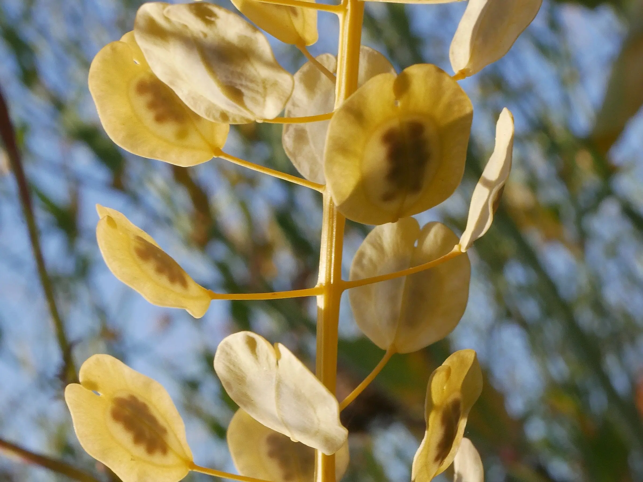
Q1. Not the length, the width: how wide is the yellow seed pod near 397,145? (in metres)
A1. 0.012 metres

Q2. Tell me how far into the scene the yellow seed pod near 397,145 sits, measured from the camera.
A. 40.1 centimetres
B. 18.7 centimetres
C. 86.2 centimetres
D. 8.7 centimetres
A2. D

